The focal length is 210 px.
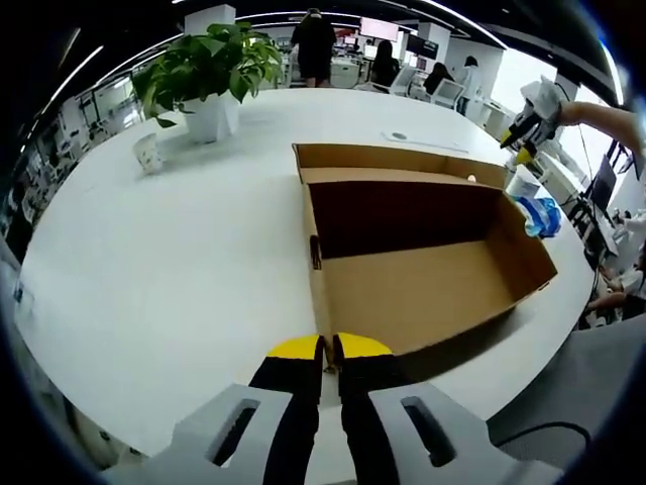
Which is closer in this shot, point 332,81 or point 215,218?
point 215,218

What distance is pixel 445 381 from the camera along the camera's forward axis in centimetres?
16.4

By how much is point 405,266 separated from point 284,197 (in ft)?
0.649

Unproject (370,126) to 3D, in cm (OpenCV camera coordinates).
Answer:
(11.2, -31.4, 52.3)

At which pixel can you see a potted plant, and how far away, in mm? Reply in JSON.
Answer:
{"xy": [207, 76], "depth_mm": 269}

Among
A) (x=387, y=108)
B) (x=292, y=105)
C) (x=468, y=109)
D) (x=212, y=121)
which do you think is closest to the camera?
(x=212, y=121)

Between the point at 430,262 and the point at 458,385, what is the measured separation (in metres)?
0.161

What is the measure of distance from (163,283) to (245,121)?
1.650ft

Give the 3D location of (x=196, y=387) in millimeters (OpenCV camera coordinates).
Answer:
(-133, 146, 142)

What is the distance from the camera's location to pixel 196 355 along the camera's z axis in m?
0.163

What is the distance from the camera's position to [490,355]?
0.178 meters

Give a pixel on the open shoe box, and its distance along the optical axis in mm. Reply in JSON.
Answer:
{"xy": [414, 258], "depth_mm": 257}

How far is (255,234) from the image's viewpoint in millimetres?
264

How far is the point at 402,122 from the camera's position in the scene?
588 mm

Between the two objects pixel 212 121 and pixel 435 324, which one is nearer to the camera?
pixel 435 324

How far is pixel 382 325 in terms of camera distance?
0.200 m

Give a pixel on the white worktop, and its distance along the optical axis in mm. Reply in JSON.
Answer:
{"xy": [172, 263], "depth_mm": 224}

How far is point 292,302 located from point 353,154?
0.252 metres

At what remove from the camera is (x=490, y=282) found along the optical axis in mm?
239

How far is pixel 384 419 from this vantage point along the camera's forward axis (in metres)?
0.045
